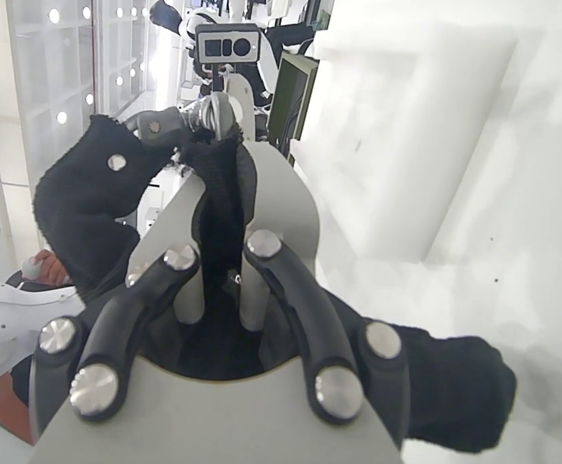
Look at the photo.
Q: Which is closer: the spot at pixel (325, 143), the spot at pixel (535, 70)? Format: JSON
A: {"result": "spot at pixel (535, 70)"}
Q: Range to the spot at pixel (391, 175)? I need it in m. Format: JSON
A: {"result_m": 0.221}
Q: Depth check: is the spot at pixel (552, 429) in front of the spot at pixel (28, 54) from the camera's point of view? Format: JSON
A: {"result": true}
Q: Please tell me the depth of the spot at pixel (502, 324) as seen from the camera. I need it in m. Format: JSON
A: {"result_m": 0.197}
Q: What's the distance to the spot at pixel (81, 282) from the camera position? I need it in m. Format: JSON
A: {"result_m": 0.102}
